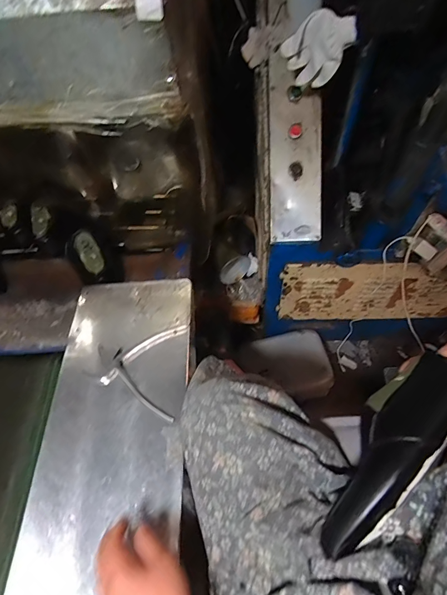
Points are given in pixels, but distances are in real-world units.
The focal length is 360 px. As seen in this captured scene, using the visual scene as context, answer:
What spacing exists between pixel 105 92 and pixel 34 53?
0.095 metres

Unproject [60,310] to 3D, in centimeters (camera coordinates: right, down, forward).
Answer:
(-32.4, 2.6, 71.8)

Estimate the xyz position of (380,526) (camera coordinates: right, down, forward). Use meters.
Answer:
(0.158, 0.231, 0.365)

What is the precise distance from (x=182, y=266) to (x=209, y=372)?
0.282 m

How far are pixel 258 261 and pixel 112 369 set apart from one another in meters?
0.708

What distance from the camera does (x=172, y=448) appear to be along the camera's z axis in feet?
1.797

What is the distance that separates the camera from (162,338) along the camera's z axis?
0.648 meters

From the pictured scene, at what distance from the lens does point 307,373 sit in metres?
1.270

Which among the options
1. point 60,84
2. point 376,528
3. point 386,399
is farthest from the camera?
point 60,84

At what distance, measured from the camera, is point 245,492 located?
41.6cm

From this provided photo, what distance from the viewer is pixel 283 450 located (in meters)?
0.431

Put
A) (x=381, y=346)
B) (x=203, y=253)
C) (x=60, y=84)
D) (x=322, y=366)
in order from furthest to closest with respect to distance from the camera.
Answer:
(x=381, y=346), (x=322, y=366), (x=203, y=253), (x=60, y=84)

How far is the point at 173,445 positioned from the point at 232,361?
37.0cm

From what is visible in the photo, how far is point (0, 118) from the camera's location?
54.8cm

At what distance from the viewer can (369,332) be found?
57.14 inches

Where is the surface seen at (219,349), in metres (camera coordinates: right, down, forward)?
(-0.009, 0.131, 0.914)

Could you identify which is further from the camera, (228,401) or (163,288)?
(163,288)

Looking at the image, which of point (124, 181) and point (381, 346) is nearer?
point (124, 181)

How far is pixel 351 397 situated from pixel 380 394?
99.4cm

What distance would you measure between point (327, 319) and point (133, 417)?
854 millimetres

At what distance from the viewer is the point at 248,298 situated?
117.3 cm

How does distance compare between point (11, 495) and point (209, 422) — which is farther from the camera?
point (11, 495)

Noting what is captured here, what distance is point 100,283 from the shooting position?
72.4 cm
